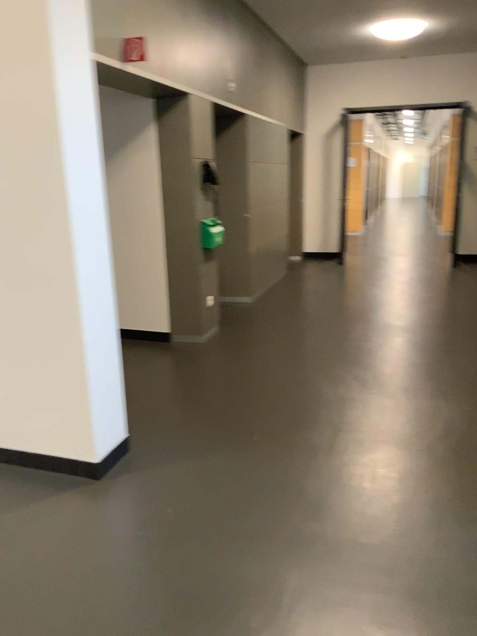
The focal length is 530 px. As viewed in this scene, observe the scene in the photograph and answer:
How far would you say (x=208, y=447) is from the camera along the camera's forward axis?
2906 mm

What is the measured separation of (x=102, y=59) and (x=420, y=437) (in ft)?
9.21

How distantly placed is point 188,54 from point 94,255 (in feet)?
7.94

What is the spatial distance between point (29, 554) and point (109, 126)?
11.1ft

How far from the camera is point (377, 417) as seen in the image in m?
3.20

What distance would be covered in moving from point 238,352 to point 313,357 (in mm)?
629

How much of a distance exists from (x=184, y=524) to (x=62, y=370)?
3.03 ft

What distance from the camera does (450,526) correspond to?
87.2 inches

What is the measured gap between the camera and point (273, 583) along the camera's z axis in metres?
1.92

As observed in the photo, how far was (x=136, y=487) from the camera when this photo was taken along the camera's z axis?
101 inches

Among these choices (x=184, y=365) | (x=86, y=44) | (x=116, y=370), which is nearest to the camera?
(x=86, y=44)

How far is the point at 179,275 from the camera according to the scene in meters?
4.62

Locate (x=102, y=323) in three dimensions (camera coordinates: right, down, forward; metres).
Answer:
(-0.68, 0.03, 2.62)

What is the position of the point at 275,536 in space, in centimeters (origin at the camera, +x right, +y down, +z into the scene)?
(15, 91, 217)

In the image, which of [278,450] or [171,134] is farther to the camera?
[171,134]

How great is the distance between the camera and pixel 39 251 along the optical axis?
2.40 metres

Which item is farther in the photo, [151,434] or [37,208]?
[151,434]

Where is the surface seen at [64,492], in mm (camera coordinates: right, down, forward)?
(-839, 844, 2531)

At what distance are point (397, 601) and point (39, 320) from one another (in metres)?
1.91

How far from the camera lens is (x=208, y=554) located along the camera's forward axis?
208 cm

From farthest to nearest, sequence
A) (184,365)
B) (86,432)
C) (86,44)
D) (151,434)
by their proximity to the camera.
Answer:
(184,365), (151,434), (86,432), (86,44)

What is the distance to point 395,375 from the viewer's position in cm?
385

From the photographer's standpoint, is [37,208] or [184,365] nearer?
[37,208]
